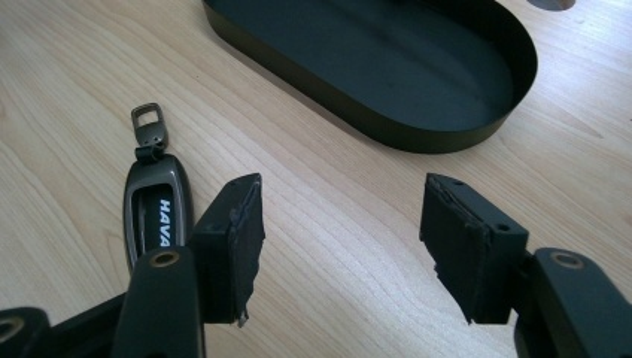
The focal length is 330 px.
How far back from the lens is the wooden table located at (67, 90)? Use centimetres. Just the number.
25.8
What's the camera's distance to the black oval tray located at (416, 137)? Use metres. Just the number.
0.215
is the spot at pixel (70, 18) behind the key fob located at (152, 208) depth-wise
yes
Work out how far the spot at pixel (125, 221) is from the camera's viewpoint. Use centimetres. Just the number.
19.4
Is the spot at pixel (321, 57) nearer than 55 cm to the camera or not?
yes
